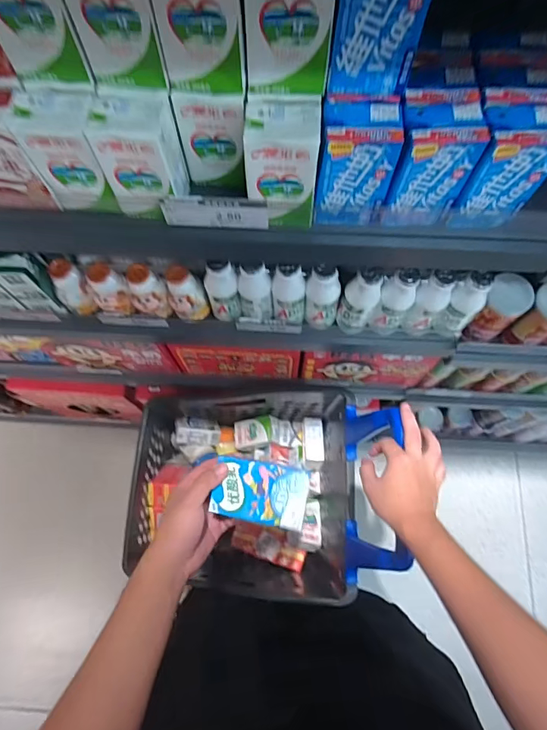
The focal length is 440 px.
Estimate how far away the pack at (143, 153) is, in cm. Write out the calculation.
Endpoints: (120, 91), (153, 218)
Actual size ≈ 12.3 cm
Size in the image = √((153 - 120)² + (218 - 91)²) = 131 px
Distance from the camera = focal length · actual size / size in the image = 440 · 12.3 / 131 = 41.3 cm
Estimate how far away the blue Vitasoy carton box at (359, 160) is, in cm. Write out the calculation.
Endpoints: (366, 98), (354, 224)
Actual size ≈ 11.7 cm
Size in the image = √((366 - 354)² + (224 - 98)²) = 127 px
Distance from the camera = focal length · actual size / size in the image = 440 · 11.7 / 127 = 40.5 cm
